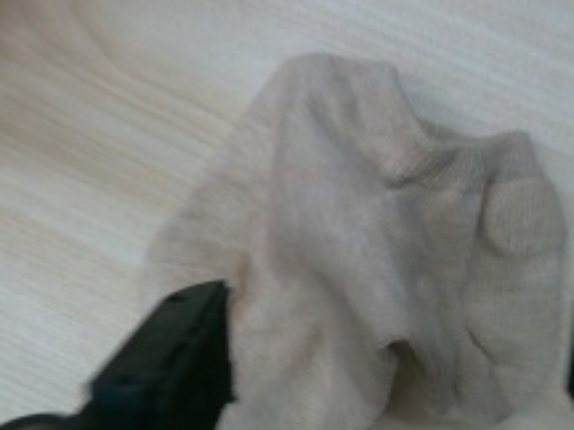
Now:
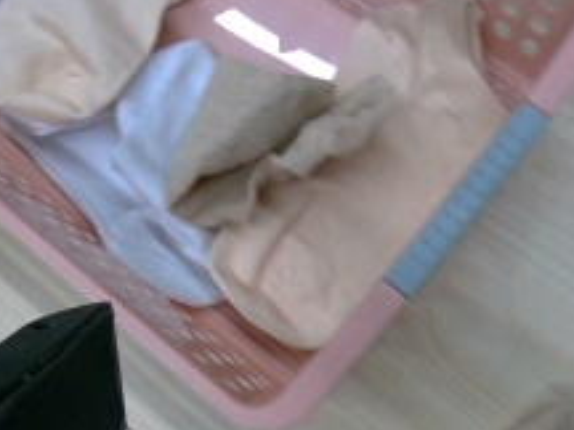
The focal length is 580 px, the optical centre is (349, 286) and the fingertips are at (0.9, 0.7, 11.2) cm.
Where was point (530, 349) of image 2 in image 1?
[238, 5]
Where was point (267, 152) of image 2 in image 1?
out of view
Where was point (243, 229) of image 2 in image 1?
out of view
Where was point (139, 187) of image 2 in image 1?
out of view
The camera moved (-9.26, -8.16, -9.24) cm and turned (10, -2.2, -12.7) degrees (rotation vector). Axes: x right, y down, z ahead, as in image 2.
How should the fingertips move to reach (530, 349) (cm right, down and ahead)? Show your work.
In image 1: (238, 5)
Lens distortion: small
Without the rotation = (238, 5) rotated by (-10, 2.2, 12.7) degrees = (316, 108)
Shift in y = 108 - 349 = -241 px
Pixels from centre = 108 - 286 = -178 px
Depth = (focal length * move down - pixels from centre * move ahead) / shift = (580 * (-8.16) - (-178) * (-9.24)) / (-241) = (-4732.8 - 1644.72) / (-241) = -6377.52 / (-241) = 26.5 cm
Right of the camera = (x - centre x) * depth / focal length = (530 - 349) * 26.5 / 580 = 8.3 cm
Down from the camera = (y - centre y) * depth / focal length = (349 - 286) * 26.5 / 580 = 2.9 cm
From the fingertips = (right, down, depth) - fingertips = (8.3, 2.9, 26.5) - (0.9, 0.7, 11.2) = (7.4, 2.2, 15.3) cm
Between the fingers? no
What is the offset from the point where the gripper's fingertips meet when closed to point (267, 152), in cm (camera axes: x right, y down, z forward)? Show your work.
In image 1: out of view, so can't triangulate
Depth by eye ~ 25.0 cm
Right of the camera = (x - centre x) * depth / focal length = (267 - 349) * 25.0 / 580 = -3.5 cm
Down from the camera = (y - centre y) * depth / focal length = (152 - 286) * 25.0 / 580 = -5.8 cm
From the fingertips = (right, down, depth) - fingertips = (-3.5, -5.8, 25.0) - (0.9, 0.7, 11.2) = (-4.4, -6.5, 13.8) cm
Between the fingers? no
